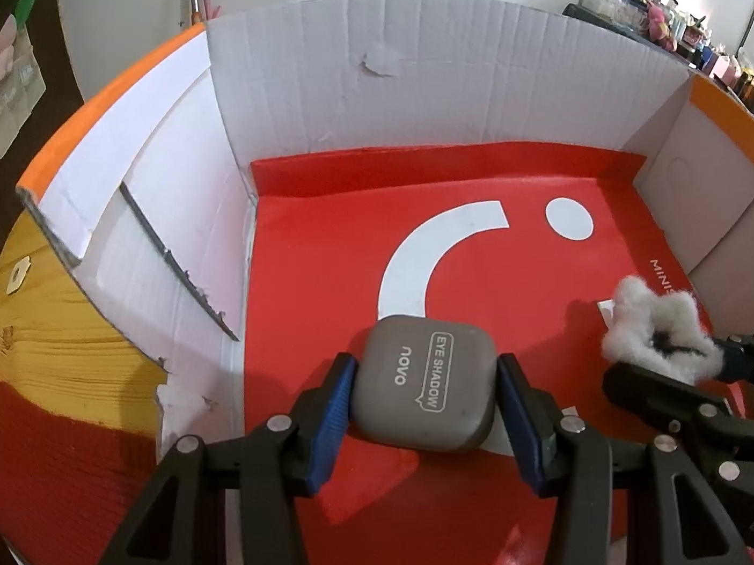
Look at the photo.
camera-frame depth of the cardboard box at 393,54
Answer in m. 0.124 meters.
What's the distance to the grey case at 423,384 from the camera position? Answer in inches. 4.1 inches.
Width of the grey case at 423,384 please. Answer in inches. 1.8 inches.
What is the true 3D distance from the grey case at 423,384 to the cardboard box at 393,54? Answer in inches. 5.4 inches.
